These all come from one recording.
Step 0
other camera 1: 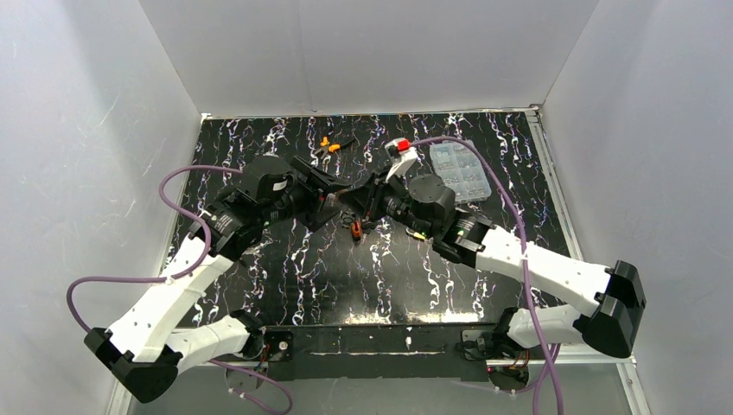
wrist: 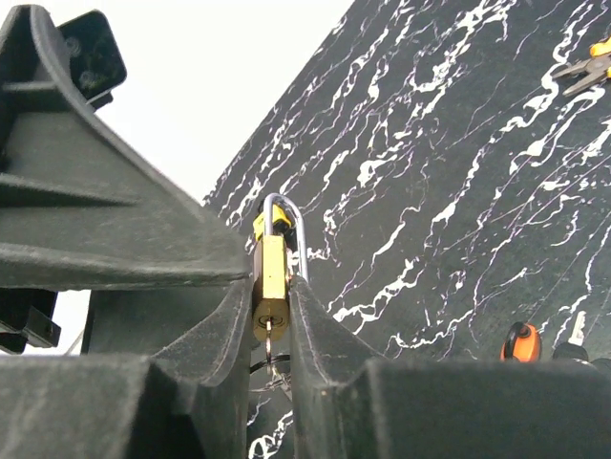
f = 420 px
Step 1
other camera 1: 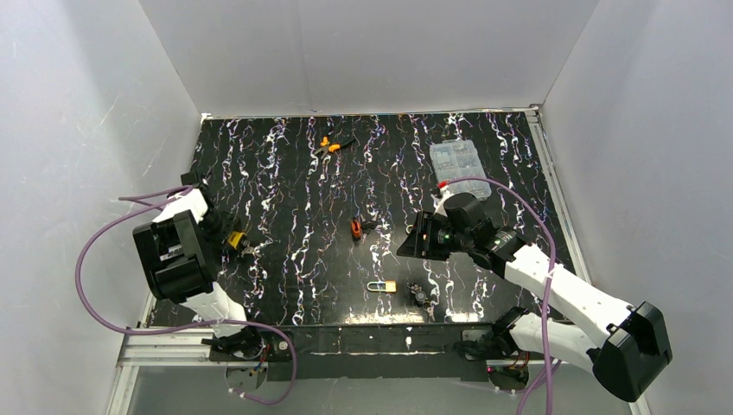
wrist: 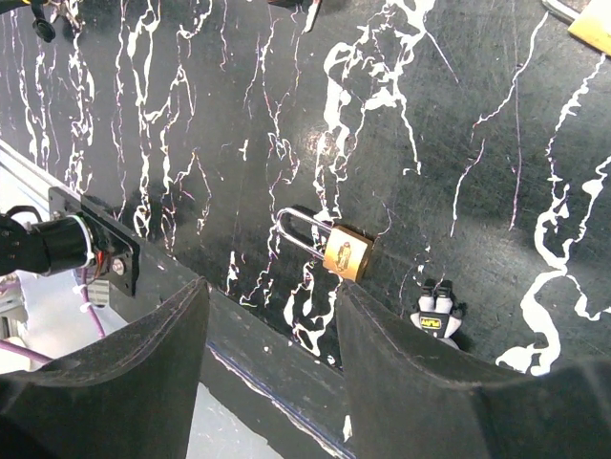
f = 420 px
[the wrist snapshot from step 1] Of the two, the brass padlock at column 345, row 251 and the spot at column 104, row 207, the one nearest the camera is the brass padlock at column 345, row 251.
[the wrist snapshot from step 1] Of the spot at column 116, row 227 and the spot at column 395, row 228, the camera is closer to the spot at column 395, row 228.
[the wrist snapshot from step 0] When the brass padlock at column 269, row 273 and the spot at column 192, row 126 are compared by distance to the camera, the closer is the brass padlock at column 269, row 273.
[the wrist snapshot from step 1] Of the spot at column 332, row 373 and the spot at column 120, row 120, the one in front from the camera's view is the spot at column 332, row 373.
